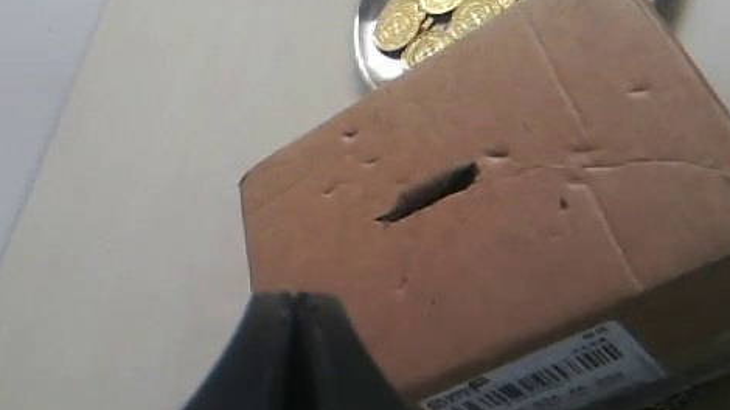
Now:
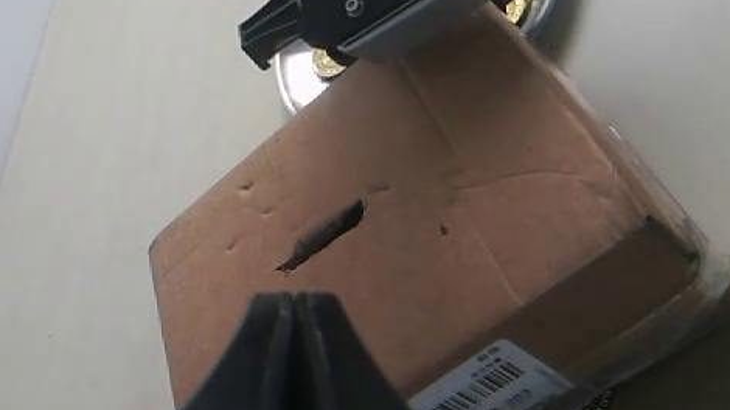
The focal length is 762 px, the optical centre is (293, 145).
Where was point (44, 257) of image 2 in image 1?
[109, 175]
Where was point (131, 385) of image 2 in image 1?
[187, 310]
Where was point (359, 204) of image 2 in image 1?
[472, 167]
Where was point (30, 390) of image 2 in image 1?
[84, 300]
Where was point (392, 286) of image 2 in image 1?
[500, 253]
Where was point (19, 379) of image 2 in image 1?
[74, 288]
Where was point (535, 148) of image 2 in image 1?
[674, 136]
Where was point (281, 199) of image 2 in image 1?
[387, 152]
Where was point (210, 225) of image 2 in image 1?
[307, 168]
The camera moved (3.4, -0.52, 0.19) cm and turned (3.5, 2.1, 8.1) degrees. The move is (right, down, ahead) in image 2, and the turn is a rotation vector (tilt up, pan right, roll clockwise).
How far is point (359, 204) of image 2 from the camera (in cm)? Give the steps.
In image 1: (472, 167)
Lens distortion: small
Without the rotation = (472, 167) rotated by (-3.5, -2.1, -8.1) degrees = (448, 190)
Shift in x = 448 - 359 = 89 px
Pixels from centre = 448 - 293 = 155 px
Depth = (focal length * move right - pixels from centre * move ahead) / shift = (762 * 3.4 - 155 * 0.19) / 89 = (2590.8 - 29.45) / 89 = 2561.35 / 89 = 28.8 cm
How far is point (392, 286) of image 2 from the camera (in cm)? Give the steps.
In image 1: (500, 253)
Lens distortion: small
Without the rotation = (500, 253) rotated by (-3.5, -2.1, -8.1) degrees = (489, 271)
Shift in x = 489 - 392 = 97 px
Pixels from centre = 489 - 293 = 196 px
Depth = (focal length * move right - pixels from centre * move ahead) / shift = (762 * 3.4 - 196 * 0.19) / 97 = (2590.8 - 37.24) / 97 = 2553.56 / 97 = 26.3 cm
